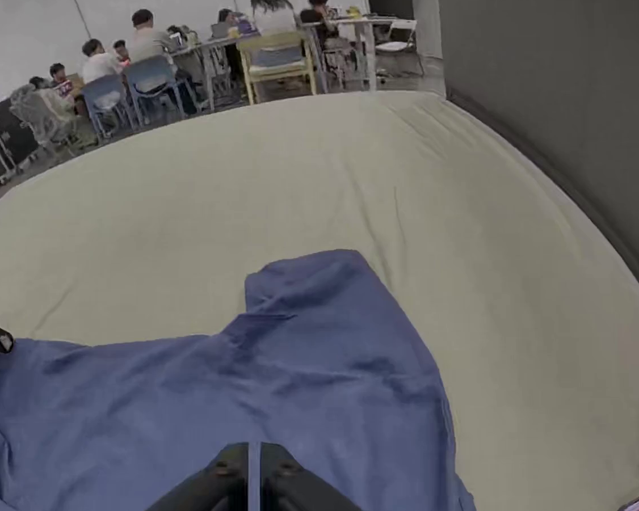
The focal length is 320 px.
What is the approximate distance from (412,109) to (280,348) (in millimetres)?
857

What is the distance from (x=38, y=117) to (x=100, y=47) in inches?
41.37

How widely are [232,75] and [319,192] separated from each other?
407.9 cm

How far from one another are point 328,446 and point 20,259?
30.40 inches

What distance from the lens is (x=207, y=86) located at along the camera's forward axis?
3043 millimetres

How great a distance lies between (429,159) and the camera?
0.63 m

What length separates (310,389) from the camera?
0.902ft

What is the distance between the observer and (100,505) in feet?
0.60

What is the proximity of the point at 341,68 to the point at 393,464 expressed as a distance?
409.5 centimetres

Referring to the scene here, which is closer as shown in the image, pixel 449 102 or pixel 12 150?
pixel 449 102

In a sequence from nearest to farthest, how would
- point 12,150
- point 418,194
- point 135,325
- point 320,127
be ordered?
1. point 135,325
2. point 418,194
3. point 320,127
4. point 12,150

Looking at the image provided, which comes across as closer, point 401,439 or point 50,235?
point 401,439

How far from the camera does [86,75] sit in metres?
2.37

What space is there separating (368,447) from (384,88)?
374.6cm

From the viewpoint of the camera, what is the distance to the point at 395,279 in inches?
15.18

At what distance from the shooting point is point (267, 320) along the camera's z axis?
1.075 feet

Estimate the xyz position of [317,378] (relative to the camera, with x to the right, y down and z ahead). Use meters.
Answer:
(0.001, 0.111, 0.282)

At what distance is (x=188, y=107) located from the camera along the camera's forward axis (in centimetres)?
309.7

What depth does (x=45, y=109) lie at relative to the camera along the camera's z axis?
7.991 feet

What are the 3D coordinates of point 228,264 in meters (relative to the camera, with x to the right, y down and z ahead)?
(-0.123, 0.011, 0.427)

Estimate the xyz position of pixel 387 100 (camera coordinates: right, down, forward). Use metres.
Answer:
(0.241, -0.515, 1.004)

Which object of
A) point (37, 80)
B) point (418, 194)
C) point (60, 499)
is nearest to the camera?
point (60, 499)

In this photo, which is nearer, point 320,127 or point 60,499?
point 60,499
